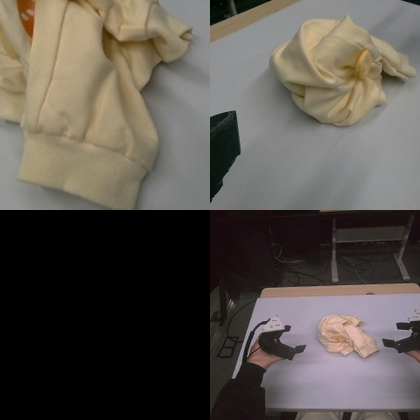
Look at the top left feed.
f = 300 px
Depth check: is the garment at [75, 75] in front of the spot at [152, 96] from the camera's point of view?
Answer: yes
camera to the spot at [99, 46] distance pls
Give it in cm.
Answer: 20.4 cm
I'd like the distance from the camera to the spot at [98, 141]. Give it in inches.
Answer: 7.6 in
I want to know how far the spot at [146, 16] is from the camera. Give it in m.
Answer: 0.220 m
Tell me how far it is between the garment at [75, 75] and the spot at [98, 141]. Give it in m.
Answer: 0.045 m
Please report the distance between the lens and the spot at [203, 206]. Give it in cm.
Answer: 19.8 cm
